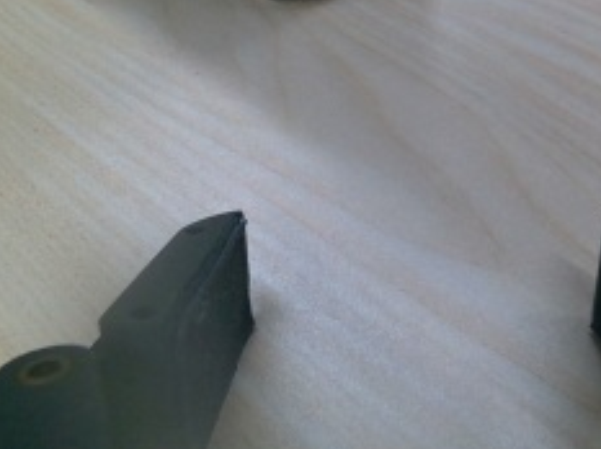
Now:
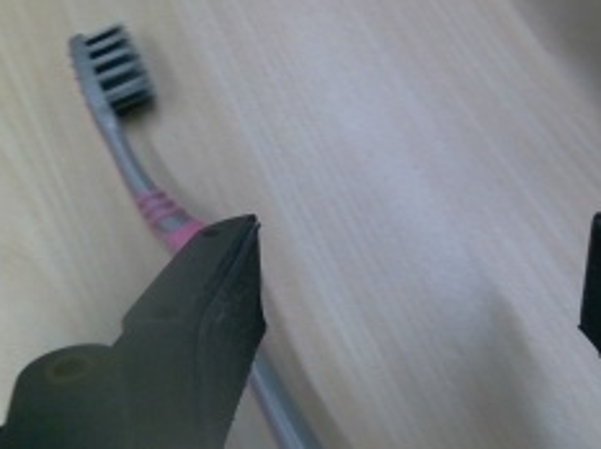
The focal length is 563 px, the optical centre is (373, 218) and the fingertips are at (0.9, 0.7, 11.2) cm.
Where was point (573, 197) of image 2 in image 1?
[122, 120]
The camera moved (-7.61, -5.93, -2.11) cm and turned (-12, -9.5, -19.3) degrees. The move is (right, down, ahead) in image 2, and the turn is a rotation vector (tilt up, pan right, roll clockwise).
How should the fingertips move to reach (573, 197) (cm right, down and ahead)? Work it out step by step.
Match in image 1: (122, 120)
Lens distortion: small
Corrected for the turn = (122, 120) rotated by (12, 9.5, 19.3) degrees = (278, -63)
Disparity in x = 278 - 573 = -295 px
Pixels from centre = 278 - 373 = -95 px
Depth = (focal length * move right - pixels from centre * move ahead) / disparity = (563 * (-7.61) - (-95) * (-2.11)) / (-295) = (-4284.43 - 200.45) / (-295) = -4484.88 / (-295) = 15.2 cm
Right of the camera = (x - centre x) * depth / focal length = (573 - 373) * 15.2 / 563 = 5.4 cm
Down from the camera = (y - centre y) * depth / focal length = (197 - 218) * 15.2 / 563 = -0.6 cm
Offset = (right, down, depth) - fingertips = (5.4, -0.6, 15.2) - (0.9, 0.7, 11.2) = (4.5, -1.3, 4.0) cm
Is that point where the fingertips would close? no
